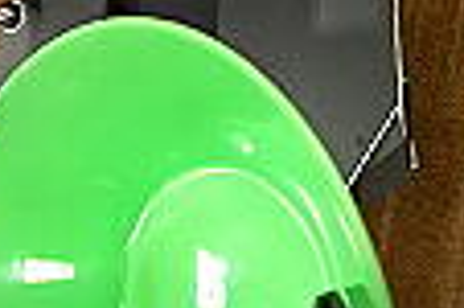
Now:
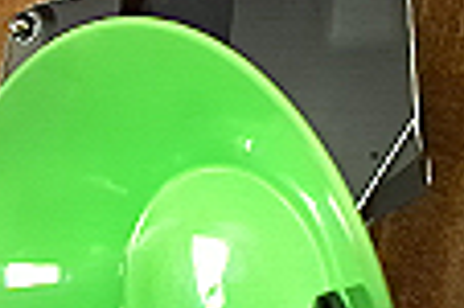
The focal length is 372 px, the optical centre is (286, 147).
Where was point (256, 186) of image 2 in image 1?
moved
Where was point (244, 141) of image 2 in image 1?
moved
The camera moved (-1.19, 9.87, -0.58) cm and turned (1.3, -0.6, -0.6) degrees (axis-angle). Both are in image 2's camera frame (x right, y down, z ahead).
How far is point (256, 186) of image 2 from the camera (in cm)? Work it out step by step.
Same point in image 1: it moved, so can't triangulate
Estimated depth ~ 16.5 cm
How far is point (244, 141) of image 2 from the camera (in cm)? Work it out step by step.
Same point in image 1: it moved, so can't triangulate
Estimated depth ~ 16.1 cm
